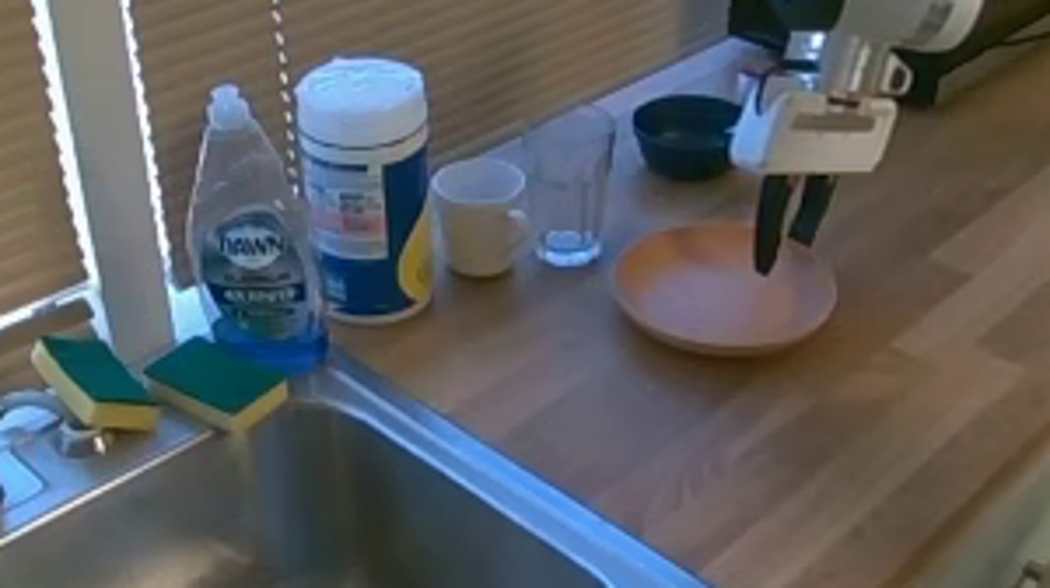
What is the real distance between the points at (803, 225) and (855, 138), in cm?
9.1
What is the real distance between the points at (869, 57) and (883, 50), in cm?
1.7
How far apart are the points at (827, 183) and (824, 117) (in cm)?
7.6
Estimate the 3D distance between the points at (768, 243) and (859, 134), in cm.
13.1
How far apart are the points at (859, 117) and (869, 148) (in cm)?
4.0
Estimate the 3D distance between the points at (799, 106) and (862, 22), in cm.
12.0
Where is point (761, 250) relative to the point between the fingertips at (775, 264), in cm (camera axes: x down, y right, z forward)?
-1.3, -1.9, -3.0
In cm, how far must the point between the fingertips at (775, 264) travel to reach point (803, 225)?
4.4
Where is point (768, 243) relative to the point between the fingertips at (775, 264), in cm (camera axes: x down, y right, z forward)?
-1.9, -1.4, -3.7
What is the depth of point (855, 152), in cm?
125.6
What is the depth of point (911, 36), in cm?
108.8
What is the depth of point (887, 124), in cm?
127.2
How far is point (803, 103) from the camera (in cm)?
117.2
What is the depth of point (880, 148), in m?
1.282
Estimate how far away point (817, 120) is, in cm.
120.1
